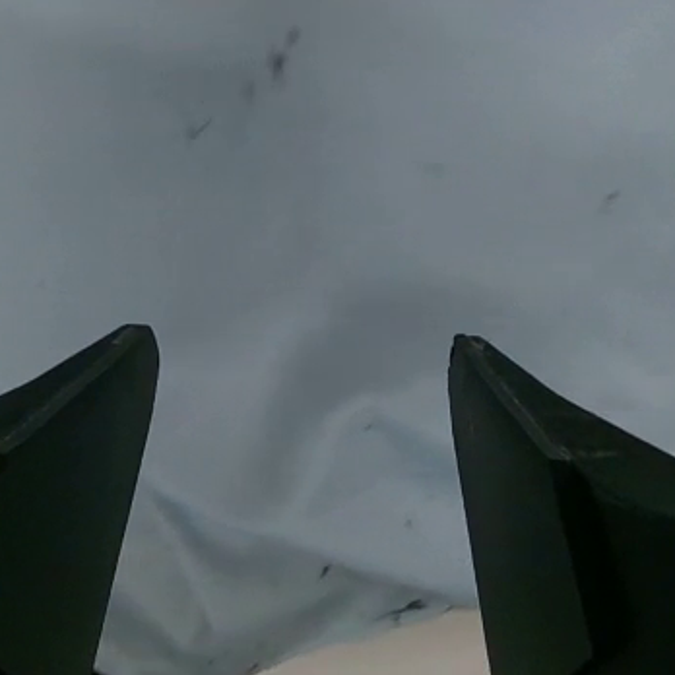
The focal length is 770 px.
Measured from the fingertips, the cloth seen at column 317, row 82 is 11.3 centimeters away.
